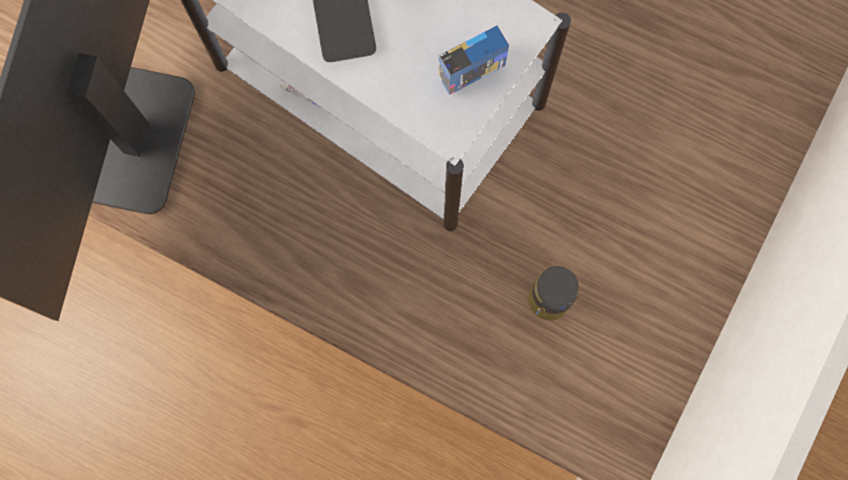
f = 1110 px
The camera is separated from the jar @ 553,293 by 1.51 m.
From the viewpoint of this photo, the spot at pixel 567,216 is 1.66 m away.
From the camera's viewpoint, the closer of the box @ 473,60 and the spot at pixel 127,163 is the box @ 473,60.
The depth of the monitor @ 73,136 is 1.47 m.
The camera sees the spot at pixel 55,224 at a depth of 1.47 m.
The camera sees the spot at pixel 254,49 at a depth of 1.55 m.
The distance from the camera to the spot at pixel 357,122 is 1.53 m.
